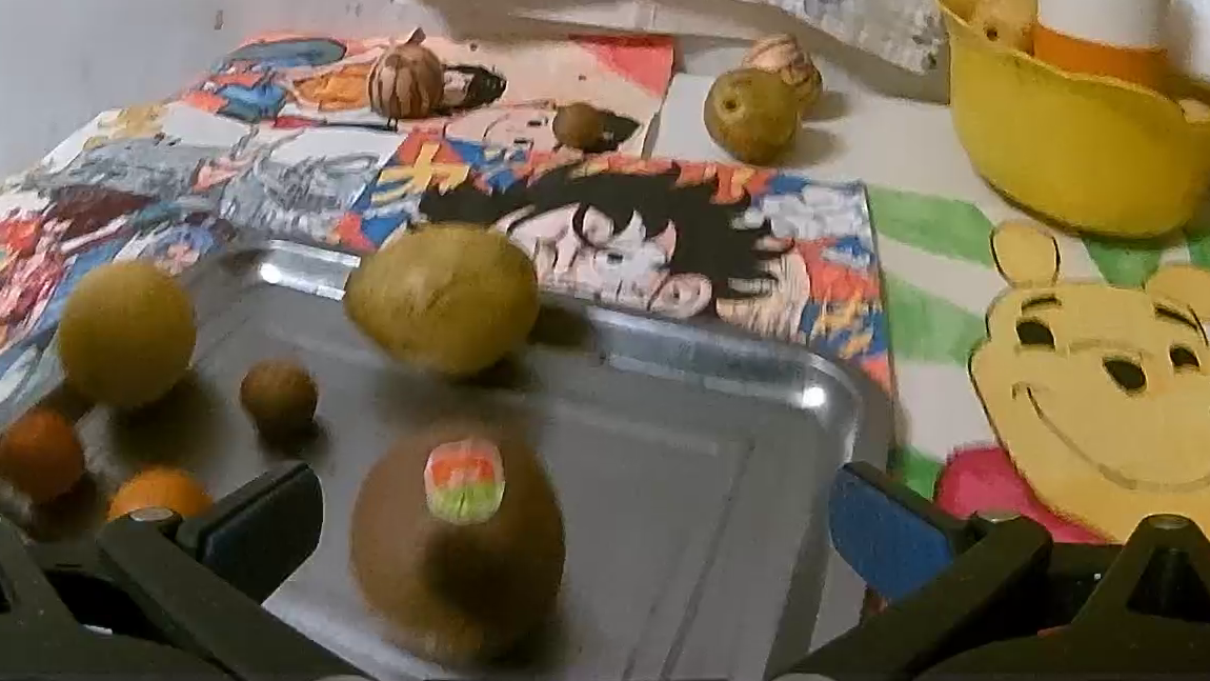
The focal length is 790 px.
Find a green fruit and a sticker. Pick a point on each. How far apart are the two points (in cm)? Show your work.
Green fruit: at (446, 297), depth: about 26.4 cm
Sticker: at (463, 473), depth: about 18.3 cm
Gap across the image: about 4.4 cm
Depth gap = 26.4 - 18.3 = 8.1 cm
Total distance = sqrt(gap across the image^2 + depth gap^2) = sqrt(4.4^2 + 8.1^2) = 9.2 cm
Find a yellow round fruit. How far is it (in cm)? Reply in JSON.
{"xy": [130, 331], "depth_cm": 25.4}
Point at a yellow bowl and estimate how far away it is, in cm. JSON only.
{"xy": [1101, 155], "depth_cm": 32.0}
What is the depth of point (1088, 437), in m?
0.253
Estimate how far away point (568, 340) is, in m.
0.305
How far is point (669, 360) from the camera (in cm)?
29.2
